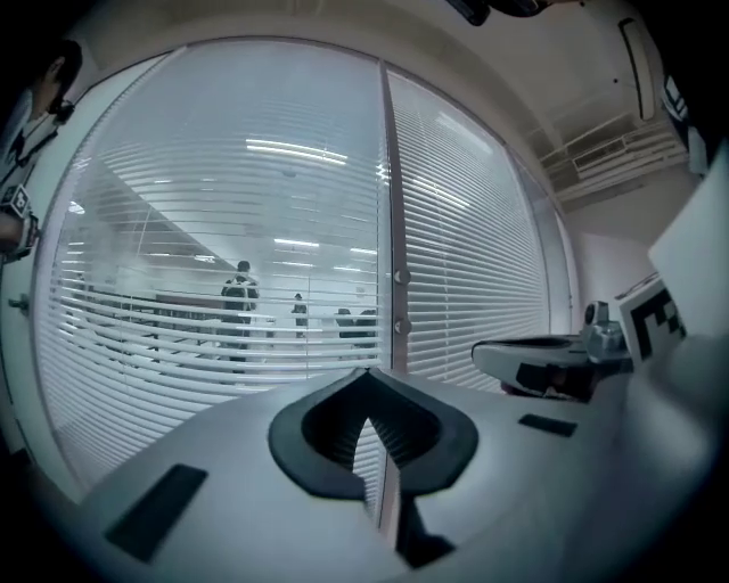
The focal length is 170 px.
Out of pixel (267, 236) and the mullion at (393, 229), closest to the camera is pixel (267, 236).
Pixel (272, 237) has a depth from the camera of 0.272 m.
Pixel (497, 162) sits 0.631 m from the camera.
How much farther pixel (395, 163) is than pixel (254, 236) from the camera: 0.118 m.
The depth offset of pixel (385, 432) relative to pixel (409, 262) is -0.273 m.
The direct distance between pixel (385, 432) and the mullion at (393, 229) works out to 0.343 m.
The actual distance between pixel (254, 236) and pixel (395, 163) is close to 0.374 m.
